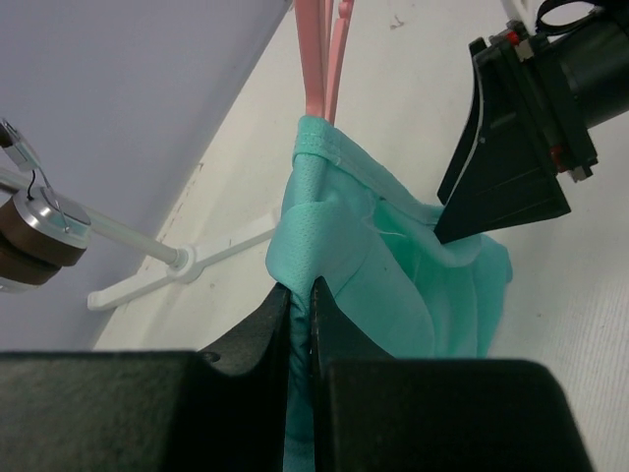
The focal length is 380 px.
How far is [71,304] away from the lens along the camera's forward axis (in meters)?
0.617

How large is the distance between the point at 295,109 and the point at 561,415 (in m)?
0.689

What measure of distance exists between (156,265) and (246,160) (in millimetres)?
235

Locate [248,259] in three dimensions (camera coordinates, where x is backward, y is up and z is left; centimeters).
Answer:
(-58.5, -3.1, 11.1)

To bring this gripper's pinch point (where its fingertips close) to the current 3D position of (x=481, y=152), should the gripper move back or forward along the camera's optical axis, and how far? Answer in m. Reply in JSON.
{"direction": "forward", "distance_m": 0.076}

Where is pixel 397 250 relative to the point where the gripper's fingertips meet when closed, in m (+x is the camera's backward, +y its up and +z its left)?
(-0.080, 0.018, -0.054)

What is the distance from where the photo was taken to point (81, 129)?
55.8 cm

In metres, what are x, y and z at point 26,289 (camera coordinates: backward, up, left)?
(-0.365, -0.049, 0.284)

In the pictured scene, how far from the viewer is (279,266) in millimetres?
132

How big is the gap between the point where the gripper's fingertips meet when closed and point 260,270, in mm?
429

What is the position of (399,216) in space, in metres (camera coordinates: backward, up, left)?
(-0.206, 0.012, -0.042)

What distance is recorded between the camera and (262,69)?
0.749m

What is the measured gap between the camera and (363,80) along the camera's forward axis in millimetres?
645

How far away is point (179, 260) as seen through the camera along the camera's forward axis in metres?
0.587

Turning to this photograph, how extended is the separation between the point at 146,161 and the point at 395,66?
0.453 metres

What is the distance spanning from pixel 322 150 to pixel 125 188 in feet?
1.968

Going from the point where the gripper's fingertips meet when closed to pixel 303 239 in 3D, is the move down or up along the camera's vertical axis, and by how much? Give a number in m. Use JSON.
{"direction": "up", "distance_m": 0.024}

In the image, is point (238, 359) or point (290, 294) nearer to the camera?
point (238, 359)

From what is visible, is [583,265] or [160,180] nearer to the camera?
[583,265]

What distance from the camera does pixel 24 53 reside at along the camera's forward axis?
480mm

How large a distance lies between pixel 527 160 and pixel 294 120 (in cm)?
50.1

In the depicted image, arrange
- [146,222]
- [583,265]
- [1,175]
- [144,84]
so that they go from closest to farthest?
[1,175]
[583,265]
[144,84]
[146,222]

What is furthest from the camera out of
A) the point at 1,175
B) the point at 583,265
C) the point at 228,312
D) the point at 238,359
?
the point at 228,312

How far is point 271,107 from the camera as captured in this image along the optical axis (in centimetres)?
69.7

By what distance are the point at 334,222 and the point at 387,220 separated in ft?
0.231

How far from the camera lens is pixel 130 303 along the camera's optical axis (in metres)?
0.636

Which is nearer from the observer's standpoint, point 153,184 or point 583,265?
point 583,265
